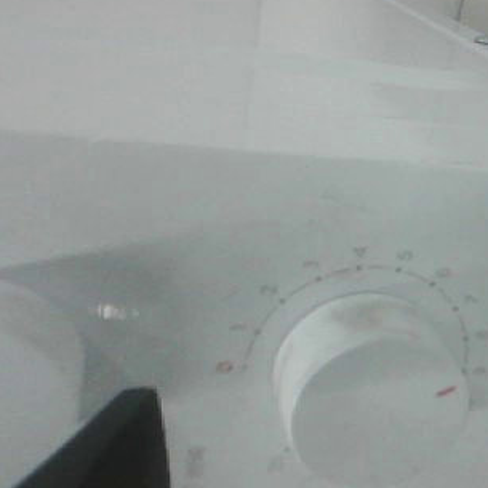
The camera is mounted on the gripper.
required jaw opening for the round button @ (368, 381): 3.4 centimeters
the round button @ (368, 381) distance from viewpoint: 15.0 centimeters
